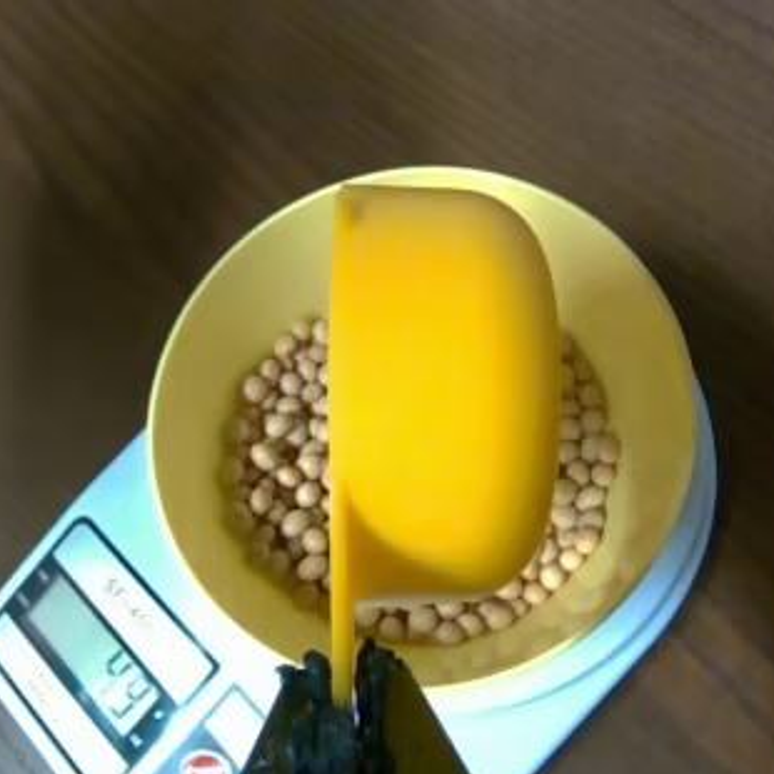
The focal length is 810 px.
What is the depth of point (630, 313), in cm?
17.6
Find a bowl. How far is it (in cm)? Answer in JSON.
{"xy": [263, 288], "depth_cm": 20.7}
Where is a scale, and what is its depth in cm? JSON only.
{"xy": [128, 675], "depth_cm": 24.3}
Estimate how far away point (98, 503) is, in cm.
25.8
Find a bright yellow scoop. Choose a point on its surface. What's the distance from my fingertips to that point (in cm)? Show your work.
Where the fingertips would meet: pixel (322, 743), depth: about 9.5 cm
Bright yellow scoop: pixel (445, 323), depth: about 10.0 cm
Ahead = object depth - fingertip depth = 10.0 - 9.5 = 0.5 cm
Right of the fingertips: about 1.5 cm
Down from the fingertips: about -5.0 cm
Straight-line distance = sqrt(ahead^2 + right^2 + down^2) = sqrt(0.5^2 + 1.5^2 + (-5.0)^2) = 5.2 cm
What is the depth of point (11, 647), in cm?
25.7
